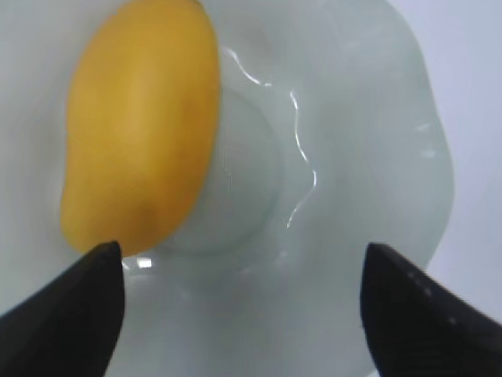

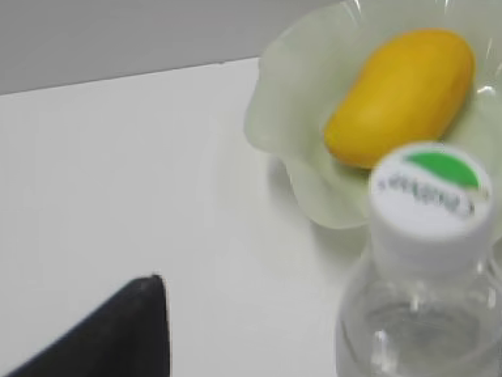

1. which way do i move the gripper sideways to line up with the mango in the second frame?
Right
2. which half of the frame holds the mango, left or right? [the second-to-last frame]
Left
